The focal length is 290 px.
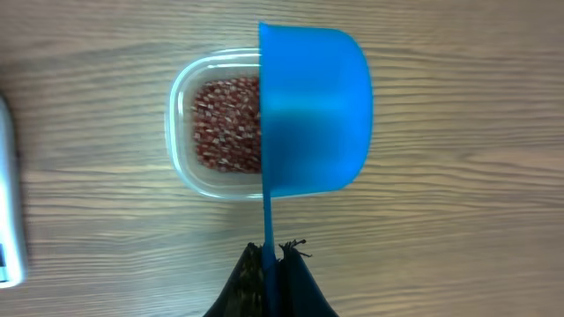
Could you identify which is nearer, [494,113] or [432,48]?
[432,48]

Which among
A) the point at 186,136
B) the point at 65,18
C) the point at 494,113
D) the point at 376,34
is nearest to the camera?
the point at 186,136

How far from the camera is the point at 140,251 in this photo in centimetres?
29.8

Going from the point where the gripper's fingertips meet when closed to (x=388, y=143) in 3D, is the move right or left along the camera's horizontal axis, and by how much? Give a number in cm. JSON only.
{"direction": "right", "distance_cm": 12.5}

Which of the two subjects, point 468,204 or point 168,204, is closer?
point 168,204

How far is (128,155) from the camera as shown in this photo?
0.933ft

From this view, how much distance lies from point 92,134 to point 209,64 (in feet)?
0.485

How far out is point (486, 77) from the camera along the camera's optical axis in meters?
0.339

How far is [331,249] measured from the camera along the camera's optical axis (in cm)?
33.2

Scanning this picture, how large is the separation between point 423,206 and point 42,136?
0.415 m

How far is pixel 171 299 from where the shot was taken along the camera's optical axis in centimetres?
30.9

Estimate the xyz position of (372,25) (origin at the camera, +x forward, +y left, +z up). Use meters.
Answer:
(0.310, -0.101, 0.143)

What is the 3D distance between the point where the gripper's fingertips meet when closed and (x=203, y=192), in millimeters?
145

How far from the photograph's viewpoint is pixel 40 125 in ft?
0.880

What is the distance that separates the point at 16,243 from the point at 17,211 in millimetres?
29

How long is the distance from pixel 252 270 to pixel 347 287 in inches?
12.25

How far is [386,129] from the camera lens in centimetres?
32.6

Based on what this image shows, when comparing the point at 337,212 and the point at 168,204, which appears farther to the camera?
the point at 337,212

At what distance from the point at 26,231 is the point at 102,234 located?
0.068 metres

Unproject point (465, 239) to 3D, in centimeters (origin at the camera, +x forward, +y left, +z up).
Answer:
(36.0, -23.7, -10.5)

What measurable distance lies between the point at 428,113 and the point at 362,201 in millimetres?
129

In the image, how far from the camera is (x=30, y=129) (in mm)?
267

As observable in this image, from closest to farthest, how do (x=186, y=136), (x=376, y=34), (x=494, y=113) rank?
(x=186, y=136), (x=376, y=34), (x=494, y=113)

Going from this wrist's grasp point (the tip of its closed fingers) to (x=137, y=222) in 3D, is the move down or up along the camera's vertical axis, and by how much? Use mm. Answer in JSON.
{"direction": "down", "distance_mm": 33}

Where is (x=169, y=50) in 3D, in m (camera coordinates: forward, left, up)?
(0.279, 0.108, 0.105)

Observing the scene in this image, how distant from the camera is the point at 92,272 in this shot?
0.958ft

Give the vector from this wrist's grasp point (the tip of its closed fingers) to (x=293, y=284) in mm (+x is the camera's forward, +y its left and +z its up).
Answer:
(-29, -4, 5)
